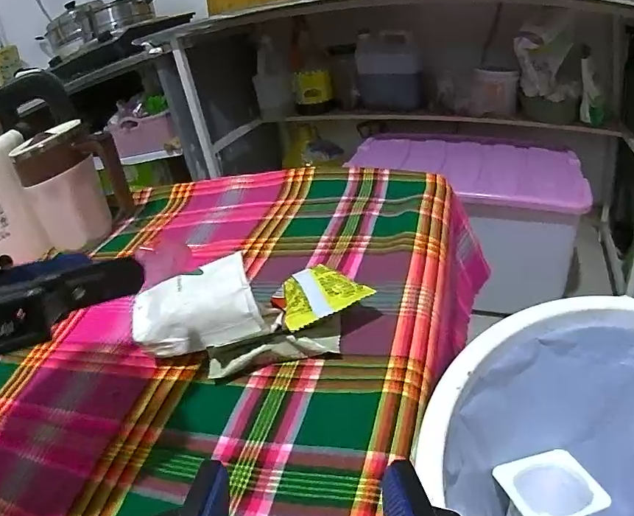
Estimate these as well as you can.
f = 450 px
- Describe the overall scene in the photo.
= A table covered with a colorful plaid cloth holds some crumpled packaging and a shiny yellow wrapper, with pink drinkware to the left. A white bin with a liner stands at the lower right with a white plastic container inside. Behind the table are shelves with bottles and containers, and a large storage box with a purple lid.
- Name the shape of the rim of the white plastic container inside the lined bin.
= Square with rounded corners
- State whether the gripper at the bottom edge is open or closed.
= Open
- Check whether the distance from the camera to the purple-lidded storage box seen at 490,181 is below 500 mm. Write 1 for yes and 0 for no.
= 0
